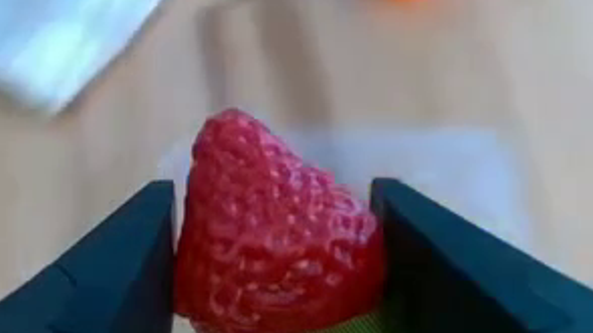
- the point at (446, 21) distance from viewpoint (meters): 0.50
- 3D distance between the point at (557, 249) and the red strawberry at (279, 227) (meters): 0.41
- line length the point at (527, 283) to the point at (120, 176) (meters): 0.39
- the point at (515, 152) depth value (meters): 0.48
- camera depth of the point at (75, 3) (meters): 0.45
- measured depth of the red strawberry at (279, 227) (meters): 0.09
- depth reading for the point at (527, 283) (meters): 0.07
